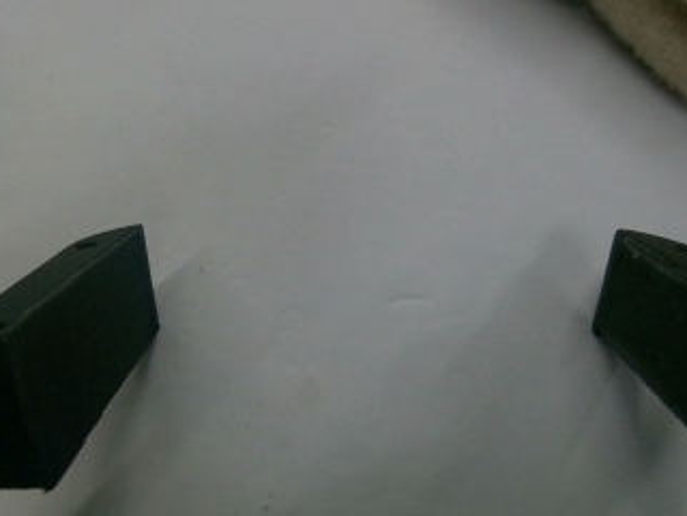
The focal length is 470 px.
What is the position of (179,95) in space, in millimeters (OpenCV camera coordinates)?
(-43, -43, 123)

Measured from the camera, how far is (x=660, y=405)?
0.304 feet

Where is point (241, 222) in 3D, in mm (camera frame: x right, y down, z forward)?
(-24, -8, 108)

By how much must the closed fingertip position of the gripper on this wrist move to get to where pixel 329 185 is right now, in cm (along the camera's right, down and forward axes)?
(-0.9, -1.3, 0.5)

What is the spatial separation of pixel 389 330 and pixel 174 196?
0.194ft

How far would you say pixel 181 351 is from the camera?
0.314 feet

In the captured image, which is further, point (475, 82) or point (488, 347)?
point (475, 82)

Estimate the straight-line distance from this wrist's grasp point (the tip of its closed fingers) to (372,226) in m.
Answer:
0.003

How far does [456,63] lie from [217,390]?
0.106m

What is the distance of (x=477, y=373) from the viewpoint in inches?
3.73

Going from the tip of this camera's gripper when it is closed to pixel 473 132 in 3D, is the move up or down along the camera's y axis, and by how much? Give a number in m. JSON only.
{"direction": "up", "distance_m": 0.028}

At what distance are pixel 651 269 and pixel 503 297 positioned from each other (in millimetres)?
32

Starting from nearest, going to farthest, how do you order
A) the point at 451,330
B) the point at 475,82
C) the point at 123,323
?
the point at 123,323 → the point at 451,330 → the point at 475,82

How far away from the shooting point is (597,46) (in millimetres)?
135

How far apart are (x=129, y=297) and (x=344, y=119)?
0.070 meters

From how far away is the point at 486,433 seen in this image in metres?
0.090

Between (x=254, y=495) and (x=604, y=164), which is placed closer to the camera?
(x=254, y=495)

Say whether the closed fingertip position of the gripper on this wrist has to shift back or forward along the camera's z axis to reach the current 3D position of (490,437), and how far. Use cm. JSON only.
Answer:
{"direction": "back", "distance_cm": 1.8}

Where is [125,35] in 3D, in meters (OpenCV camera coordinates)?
(-0.062, -0.063, 0.132)

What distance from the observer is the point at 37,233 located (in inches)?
4.17

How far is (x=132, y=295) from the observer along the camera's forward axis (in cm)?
8.0

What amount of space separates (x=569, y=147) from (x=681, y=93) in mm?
37

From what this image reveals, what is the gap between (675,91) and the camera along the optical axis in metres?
0.129

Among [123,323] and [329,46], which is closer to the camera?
[123,323]

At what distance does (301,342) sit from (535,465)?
0.167 feet

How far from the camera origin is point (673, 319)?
0.070 meters

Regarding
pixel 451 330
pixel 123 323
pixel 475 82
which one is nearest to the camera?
pixel 123 323
